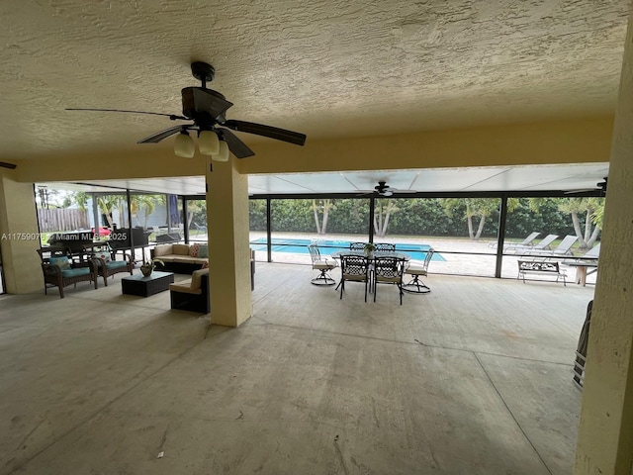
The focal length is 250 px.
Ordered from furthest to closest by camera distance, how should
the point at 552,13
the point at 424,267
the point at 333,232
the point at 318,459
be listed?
the point at 333,232 → the point at 424,267 → the point at 318,459 → the point at 552,13

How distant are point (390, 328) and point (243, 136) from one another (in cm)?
311

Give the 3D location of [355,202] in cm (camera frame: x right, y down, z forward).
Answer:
(161, -145, 1023)

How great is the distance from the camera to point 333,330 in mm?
3357

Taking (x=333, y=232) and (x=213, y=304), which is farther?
(x=333, y=232)

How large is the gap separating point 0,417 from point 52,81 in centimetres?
249

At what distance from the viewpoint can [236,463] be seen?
1.56 m

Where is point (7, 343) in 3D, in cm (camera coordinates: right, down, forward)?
(-363, 125, 292)

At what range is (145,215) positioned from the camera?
1050 centimetres

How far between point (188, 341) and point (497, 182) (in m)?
5.91

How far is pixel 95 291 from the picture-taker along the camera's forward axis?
4914 millimetres

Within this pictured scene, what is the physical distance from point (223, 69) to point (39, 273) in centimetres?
637

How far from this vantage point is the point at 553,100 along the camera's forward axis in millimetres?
1892

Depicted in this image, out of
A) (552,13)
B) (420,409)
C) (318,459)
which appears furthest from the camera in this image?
(420,409)

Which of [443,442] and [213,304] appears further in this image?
[213,304]

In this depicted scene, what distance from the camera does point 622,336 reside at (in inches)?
31.6

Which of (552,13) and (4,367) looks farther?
(4,367)

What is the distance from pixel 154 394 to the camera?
213 centimetres

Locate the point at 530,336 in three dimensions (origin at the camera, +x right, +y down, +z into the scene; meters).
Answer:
(2.77, 1.29, 3.21)

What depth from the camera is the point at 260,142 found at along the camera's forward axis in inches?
122

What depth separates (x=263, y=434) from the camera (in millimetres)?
1755

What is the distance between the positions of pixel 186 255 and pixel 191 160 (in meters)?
4.12

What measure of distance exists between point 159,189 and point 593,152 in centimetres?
868
